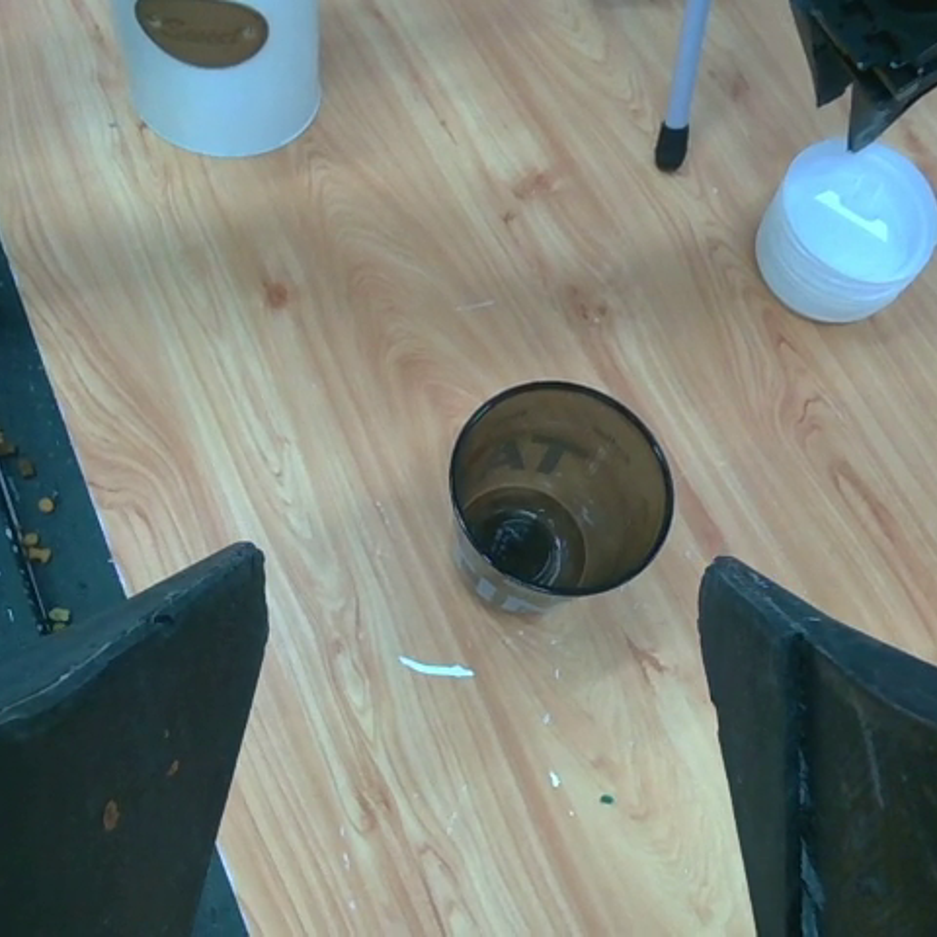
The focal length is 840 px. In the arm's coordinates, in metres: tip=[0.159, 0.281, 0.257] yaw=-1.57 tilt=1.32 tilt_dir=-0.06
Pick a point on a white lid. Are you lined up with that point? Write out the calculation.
White lid: at (859, 200)
Going straight down, the gripper lands at: (387, 737)
Gap right in the picture ≈ 0.239 m
Gap up in the picture ≈ 0.283 m
Picture right, in the arm's axes = (cos(yaw), sin(yaw)) = (cos(-1.57), sin(-1.57)) = (0.001, -1.000)
Picture up, in the arm's axes = (-sin(yaw), cos(yaw)) = (1.000, 0.001)
Move = gap right · picture right + gap up · picture up = 0.239 · (0.001, -1.000) + 0.283 · (1.000, 0.001) = (0.283, -0.239) m
Target = tip + move = (0.159, 0.281) + (0.283, -0.239) = (0.442, 0.042) m
Length of the move = √(0.283² + (-0.239)²) = 0.370 m
Lined up (within 0.02 m)? 0.370 ≥ 0.02, so no
